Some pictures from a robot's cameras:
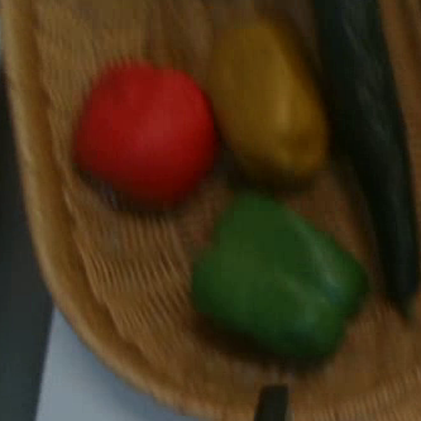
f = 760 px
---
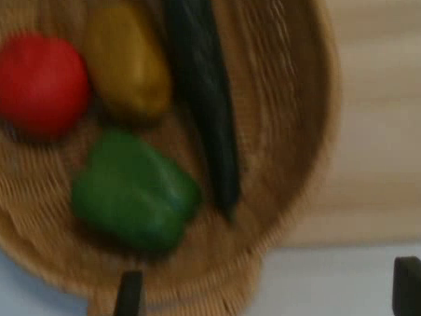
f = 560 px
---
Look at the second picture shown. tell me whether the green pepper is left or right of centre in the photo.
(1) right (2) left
2

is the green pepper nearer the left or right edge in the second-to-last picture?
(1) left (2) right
2

